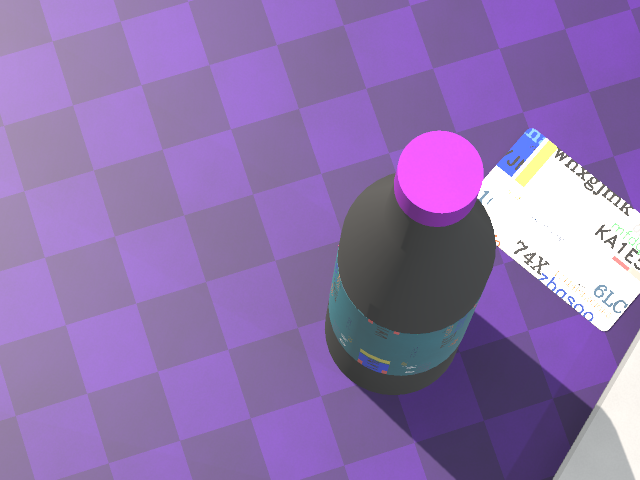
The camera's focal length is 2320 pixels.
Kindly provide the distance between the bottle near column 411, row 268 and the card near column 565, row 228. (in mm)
My estimate is 199 mm.
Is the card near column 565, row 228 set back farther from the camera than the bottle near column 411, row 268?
yep
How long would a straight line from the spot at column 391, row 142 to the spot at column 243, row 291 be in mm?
Estimated: 97 mm.
